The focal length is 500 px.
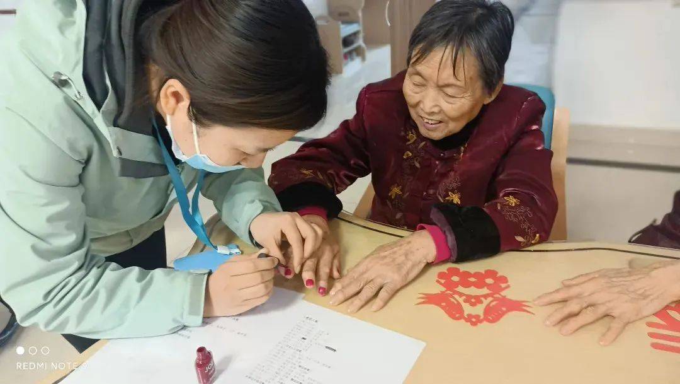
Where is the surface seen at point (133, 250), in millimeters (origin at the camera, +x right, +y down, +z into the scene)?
(-468, 133, 1125)

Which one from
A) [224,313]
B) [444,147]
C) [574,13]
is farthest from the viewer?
[574,13]

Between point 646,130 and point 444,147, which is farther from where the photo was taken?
point 646,130

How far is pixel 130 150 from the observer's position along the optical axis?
0.75 m

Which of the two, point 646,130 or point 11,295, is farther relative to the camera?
point 646,130

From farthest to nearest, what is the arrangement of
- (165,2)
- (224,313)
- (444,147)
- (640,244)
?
(444,147) > (640,244) > (224,313) > (165,2)

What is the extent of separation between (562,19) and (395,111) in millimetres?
1666

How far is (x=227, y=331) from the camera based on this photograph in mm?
742

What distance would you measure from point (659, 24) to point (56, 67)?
249 centimetres

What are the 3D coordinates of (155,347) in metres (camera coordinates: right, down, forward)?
(-0.27, 0.22, 0.72)

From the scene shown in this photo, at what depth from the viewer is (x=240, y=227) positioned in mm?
958

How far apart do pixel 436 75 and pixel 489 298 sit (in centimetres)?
45

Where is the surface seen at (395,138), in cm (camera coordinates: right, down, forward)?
(13, -13, 118)

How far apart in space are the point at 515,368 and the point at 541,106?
2.19ft

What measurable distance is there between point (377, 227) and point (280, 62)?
20.0 inches

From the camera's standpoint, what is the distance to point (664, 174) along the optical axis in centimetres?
231

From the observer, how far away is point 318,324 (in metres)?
0.76

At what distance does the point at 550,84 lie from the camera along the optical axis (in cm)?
254

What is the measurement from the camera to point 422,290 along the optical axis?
826mm

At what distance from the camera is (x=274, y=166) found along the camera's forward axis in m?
1.14

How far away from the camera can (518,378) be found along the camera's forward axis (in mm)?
642

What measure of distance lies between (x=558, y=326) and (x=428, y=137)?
52cm
